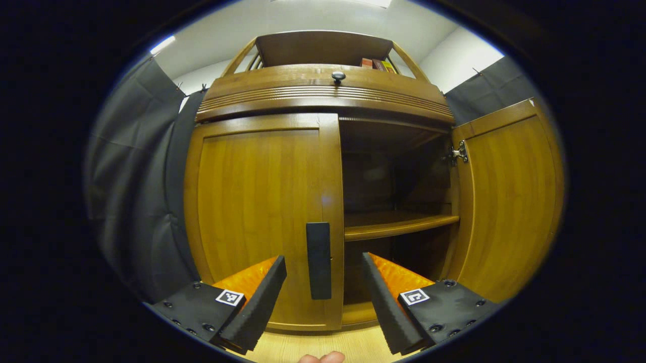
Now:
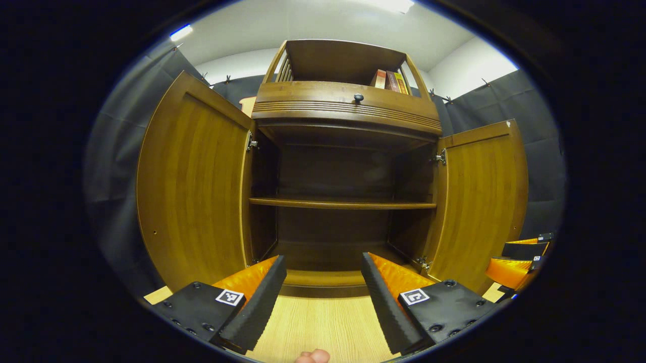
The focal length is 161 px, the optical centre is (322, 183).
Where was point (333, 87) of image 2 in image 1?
[303, 70]
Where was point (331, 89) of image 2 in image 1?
[301, 72]
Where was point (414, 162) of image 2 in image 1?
[419, 162]
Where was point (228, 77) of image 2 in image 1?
[203, 86]
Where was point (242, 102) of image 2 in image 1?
hidden
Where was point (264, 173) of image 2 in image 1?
hidden
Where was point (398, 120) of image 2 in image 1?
[398, 104]
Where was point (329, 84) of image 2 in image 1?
[299, 67]
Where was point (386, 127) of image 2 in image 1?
[383, 114]
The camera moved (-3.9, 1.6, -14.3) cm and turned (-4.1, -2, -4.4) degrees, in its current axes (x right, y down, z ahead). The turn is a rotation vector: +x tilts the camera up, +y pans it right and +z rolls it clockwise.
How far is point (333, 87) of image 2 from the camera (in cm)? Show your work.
Same point in image 1: (303, 70)
Lens distortion: too large to triangulate
Depth ≈ 38.7 cm
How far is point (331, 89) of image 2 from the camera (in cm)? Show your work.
Same point in image 1: (301, 72)
Lens distortion: too large to triangulate
Depth ≈ 38.6 cm
